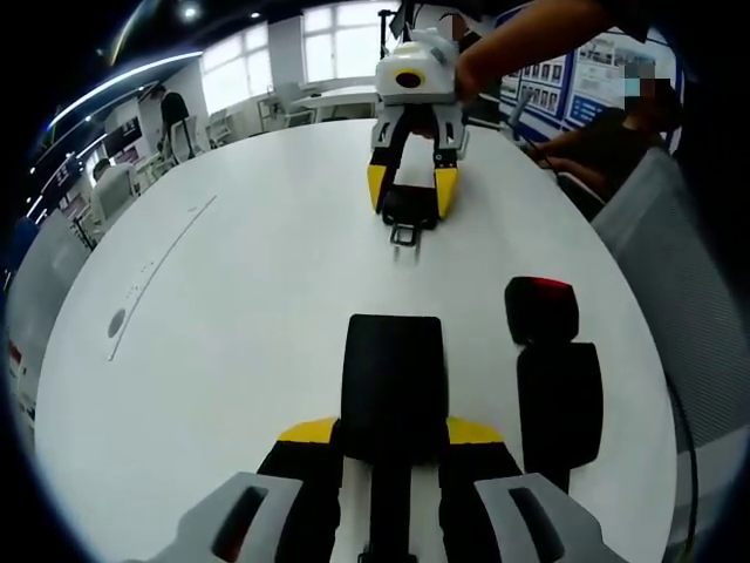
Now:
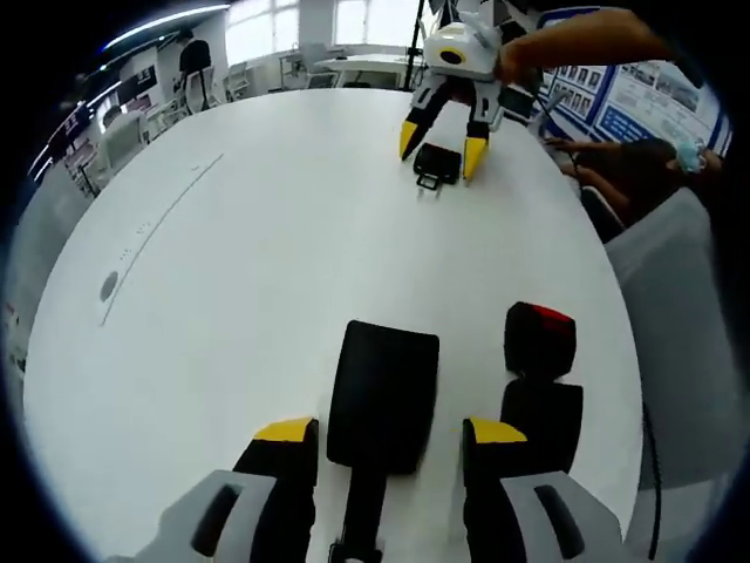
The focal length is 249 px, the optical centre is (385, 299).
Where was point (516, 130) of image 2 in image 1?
[489, 138]
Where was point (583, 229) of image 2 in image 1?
[565, 210]
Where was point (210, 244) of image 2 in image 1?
[212, 275]
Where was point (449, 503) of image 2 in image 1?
hidden
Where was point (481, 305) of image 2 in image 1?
[477, 291]
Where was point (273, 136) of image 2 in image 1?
[260, 175]
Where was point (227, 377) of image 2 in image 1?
[238, 392]
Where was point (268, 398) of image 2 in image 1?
[280, 406]
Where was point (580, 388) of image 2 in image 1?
[592, 345]
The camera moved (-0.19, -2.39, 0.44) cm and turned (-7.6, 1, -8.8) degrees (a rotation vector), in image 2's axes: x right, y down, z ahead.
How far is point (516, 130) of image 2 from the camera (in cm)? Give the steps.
In image 1: (489, 138)
Lens distortion: too large to triangulate
Depth by eye ≈ 43.2 cm
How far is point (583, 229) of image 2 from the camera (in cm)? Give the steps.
In image 1: (565, 210)
Lens distortion: too large to triangulate
Depth by eye ≈ 25.1 cm
